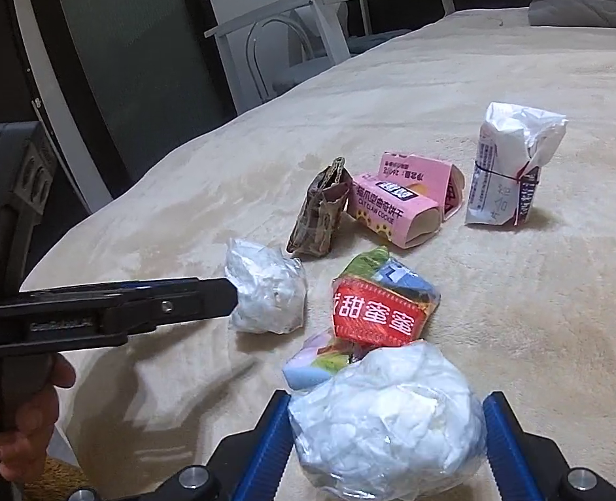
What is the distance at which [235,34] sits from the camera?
1408 mm

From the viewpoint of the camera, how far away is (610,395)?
0.125 metres

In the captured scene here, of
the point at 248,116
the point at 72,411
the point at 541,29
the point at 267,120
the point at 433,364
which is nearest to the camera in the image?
the point at 433,364

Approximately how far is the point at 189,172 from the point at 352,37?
1841 millimetres

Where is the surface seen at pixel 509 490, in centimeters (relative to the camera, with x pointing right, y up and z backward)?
(4.4, -5.4, -7.1)

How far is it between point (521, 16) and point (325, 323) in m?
1.589

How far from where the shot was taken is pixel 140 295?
0.537 ft

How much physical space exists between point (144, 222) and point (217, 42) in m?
1.202

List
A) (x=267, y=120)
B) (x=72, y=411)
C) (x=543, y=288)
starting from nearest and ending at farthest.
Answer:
(x=543, y=288), (x=72, y=411), (x=267, y=120)

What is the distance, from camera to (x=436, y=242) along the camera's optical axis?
24.2cm

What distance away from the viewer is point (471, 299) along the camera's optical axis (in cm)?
19.4

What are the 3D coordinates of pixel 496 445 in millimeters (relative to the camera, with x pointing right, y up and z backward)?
(47, -50, -86)

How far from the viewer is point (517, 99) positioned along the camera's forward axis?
0.393 metres

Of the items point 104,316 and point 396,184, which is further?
point 396,184

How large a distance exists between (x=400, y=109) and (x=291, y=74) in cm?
122.7

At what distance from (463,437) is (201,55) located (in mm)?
1746

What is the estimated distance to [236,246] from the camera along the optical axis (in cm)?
24.6

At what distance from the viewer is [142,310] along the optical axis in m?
0.160

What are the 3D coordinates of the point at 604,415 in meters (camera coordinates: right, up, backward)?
(0.120, -0.066, -0.121)

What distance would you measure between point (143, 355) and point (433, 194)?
0.231m

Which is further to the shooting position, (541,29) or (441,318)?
(541,29)

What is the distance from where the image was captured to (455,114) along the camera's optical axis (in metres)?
0.395
